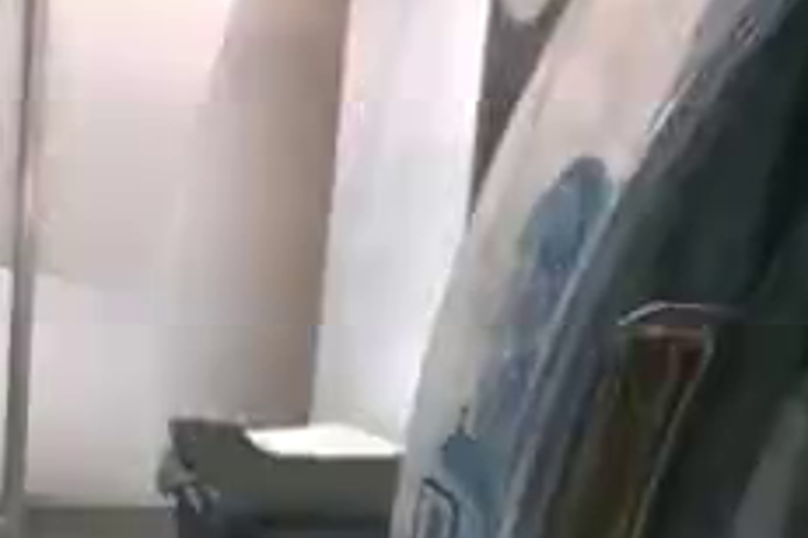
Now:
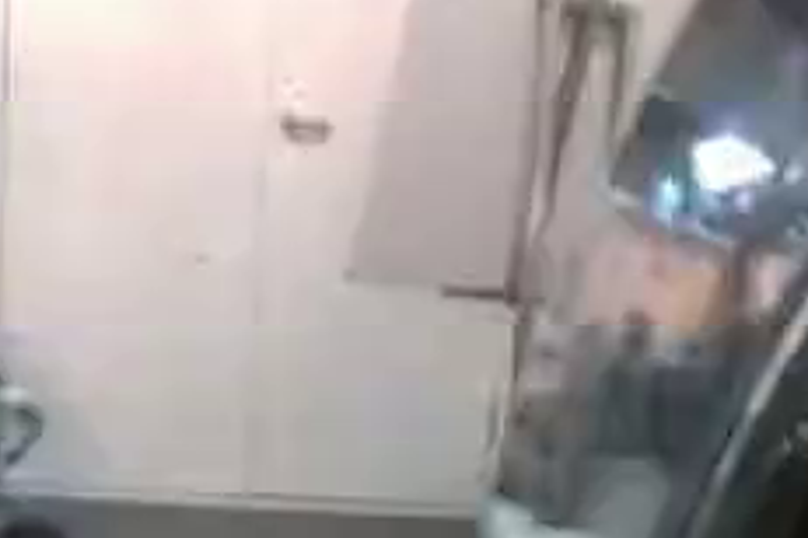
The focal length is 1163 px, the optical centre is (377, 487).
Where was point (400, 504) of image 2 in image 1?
out of view
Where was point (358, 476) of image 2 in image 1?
out of view
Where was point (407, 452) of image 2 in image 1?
out of view
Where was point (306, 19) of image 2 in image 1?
out of view
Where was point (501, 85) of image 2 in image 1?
out of view
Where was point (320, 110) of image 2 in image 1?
out of view
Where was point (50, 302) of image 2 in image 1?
out of view
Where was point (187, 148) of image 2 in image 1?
out of view
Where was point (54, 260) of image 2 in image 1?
out of view
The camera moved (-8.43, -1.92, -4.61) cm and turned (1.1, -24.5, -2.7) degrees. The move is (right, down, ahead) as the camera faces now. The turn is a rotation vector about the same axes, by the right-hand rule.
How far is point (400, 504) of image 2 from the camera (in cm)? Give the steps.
Match in image 1: out of view, so can't triangulate
Estimated depth ≈ 343.0 cm
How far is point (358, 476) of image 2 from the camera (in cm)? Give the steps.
Match in image 1: out of view, so can't triangulate
Estimated depth ≈ 339.2 cm
